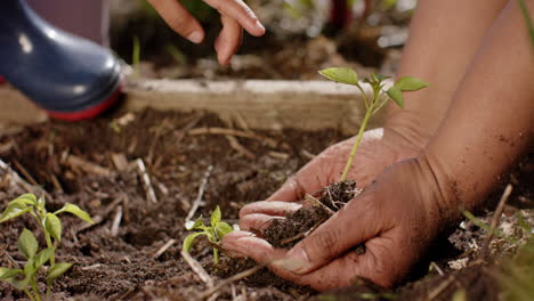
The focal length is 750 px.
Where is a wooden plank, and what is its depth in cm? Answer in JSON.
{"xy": [258, 103], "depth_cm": 90.9}
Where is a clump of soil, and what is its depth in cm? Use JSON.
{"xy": [309, 214], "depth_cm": 63.1}
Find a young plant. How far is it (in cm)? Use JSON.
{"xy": [373, 100], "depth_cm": 61.2}
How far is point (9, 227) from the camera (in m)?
0.72
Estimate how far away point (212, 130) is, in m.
0.90
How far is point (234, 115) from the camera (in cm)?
92.2
